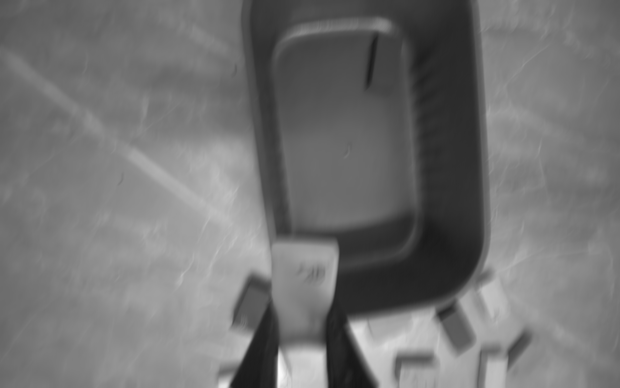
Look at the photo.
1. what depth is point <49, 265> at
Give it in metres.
roughly 0.200 metres
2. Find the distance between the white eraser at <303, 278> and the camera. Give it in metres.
roughly 0.080 metres
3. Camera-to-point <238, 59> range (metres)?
roughly 0.201 metres
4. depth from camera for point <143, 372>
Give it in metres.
roughly 0.215 metres
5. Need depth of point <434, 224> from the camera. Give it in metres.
roughly 0.201 metres
